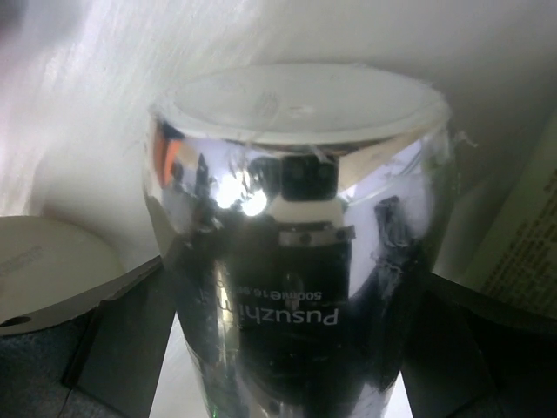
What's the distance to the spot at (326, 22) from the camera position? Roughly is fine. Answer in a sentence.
It's about 0.10 meters away.
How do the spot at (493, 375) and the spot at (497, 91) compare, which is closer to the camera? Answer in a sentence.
That would be the spot at (493, 375).
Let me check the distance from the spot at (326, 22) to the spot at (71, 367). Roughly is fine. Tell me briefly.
Close to 0.11 meters.
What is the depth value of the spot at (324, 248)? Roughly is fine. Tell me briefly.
Maybe 0.07 meters.
